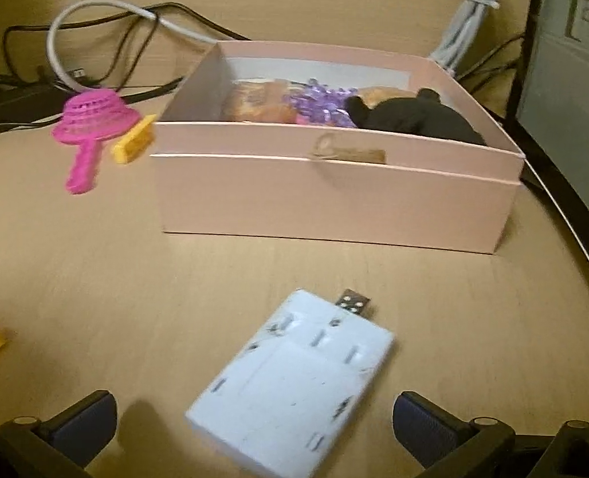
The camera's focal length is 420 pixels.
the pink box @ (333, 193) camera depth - 0.226 meters
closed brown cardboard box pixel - no closed brown cardboard box in this image
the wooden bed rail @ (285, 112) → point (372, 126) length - not visible
